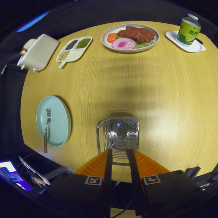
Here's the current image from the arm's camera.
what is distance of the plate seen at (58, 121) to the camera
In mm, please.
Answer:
334 mm
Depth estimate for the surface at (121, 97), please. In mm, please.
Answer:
267 mm
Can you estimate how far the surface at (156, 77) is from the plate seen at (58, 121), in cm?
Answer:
36.3 cm
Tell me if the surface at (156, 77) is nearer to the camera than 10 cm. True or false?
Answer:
false
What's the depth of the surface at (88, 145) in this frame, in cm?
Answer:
29.5 cm
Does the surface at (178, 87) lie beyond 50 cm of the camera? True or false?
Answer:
false
